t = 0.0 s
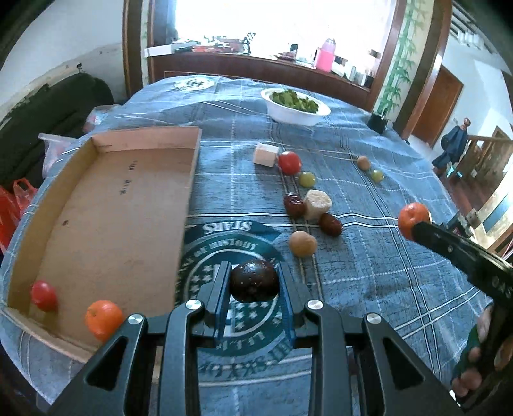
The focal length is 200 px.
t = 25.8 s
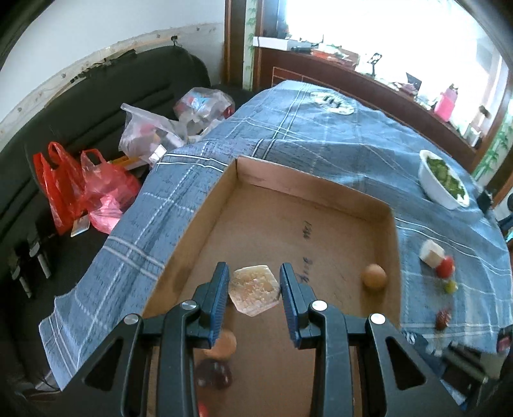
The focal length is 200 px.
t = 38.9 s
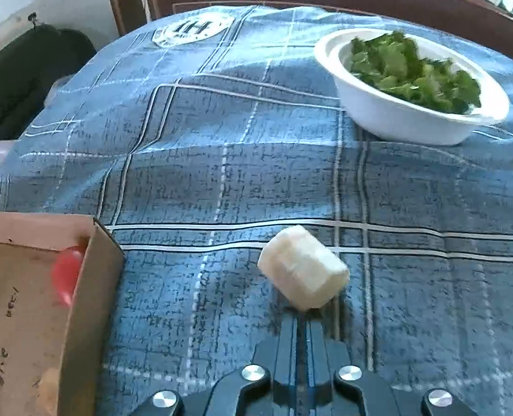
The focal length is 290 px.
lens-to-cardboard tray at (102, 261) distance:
0.13 meters
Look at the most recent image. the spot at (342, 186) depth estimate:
0.16 meters
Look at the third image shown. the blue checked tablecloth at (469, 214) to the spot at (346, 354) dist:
0.12 meters
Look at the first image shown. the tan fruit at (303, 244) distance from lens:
0.18 meters
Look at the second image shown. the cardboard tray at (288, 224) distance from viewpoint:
0.21 meters
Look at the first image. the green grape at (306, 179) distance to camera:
0.25 meters
